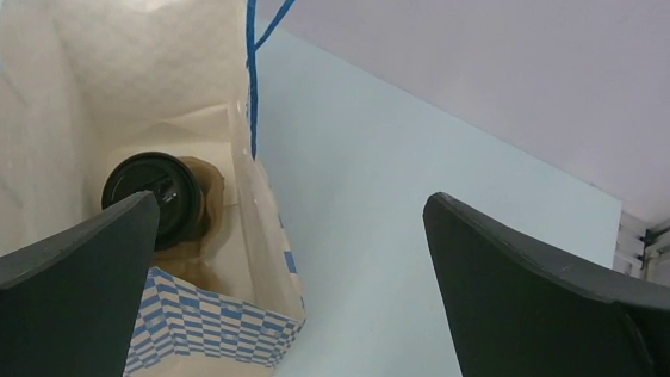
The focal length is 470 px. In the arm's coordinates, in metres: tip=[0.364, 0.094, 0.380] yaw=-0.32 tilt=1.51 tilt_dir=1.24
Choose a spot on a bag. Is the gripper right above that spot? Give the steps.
Bag: pixel (128, 50)
Going straight down, the gripper lands at: (240, 376)
Error right in the image ≈ -0.119 m
Error up in the image ≈ 0.233 m
Image right, in the arm's axes = (cos(yaw), sin(yaw)) = (cos(-0.32), sin(-0.32)) = (0.949, -0.315)
Image up, in the arm's axes = (-sin(yaw), cos(yaw)) = (0.315, 0.949)
Move = error right × image right + error up × image up = -0.119 × (0.949, -0.315) + 0.233 × (0.315, 0.949) = (-0.040, 0.259) m
New position = tip + move = (0.364, 0.094) + (-0.040, 0.259) = (0.324, 0.353) m
Length of the move = √((-0.040)² + 0.259²) = 0.262 m
Lined up (within 0.02 m)? 0.262 ≥ 0.02, so no
